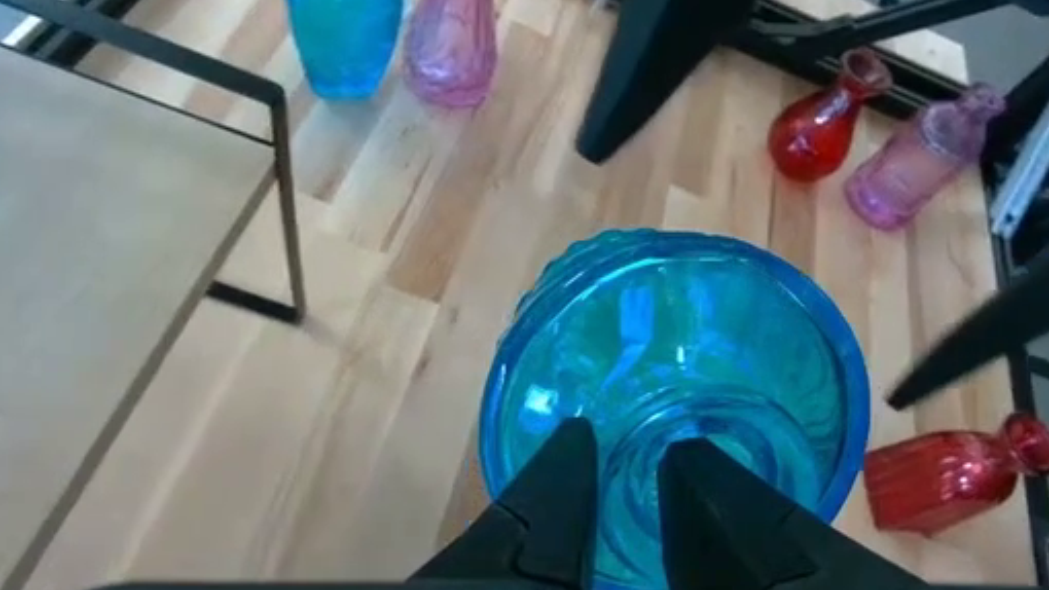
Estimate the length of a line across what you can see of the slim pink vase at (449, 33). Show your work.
Actual span: about 6.1 cm
Endpoints: (408, 33), (494, 33)
Span in pixels = 494 - 408 = 86 px
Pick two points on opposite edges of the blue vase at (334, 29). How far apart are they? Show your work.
Actual span: about 6.5 cm
Endpoints: (293, 29), (398, 29)
Span in pixels = 398 - 293 = 105 px
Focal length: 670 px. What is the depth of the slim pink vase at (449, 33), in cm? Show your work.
Depth = focal length * actual span / span in pixels = 670 * 6.1 / 86 = 47.5 cm
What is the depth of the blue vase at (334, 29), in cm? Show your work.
Depth = focal length * actual span / span in pixels = 670 * 6.5 / 105 = 41.5 cm
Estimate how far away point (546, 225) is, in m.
0.480
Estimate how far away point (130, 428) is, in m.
0.343
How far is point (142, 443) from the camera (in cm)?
34.1
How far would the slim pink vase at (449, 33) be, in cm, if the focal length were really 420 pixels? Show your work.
Depth = focal length * actual span / span in pixels = 420 * 6.1 / 86 = 29.8 cm
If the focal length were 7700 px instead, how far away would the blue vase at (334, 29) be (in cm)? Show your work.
Depth = focal length * actual span / span in pixels = 7700 * 6.5 / 105 = 476.7 cm
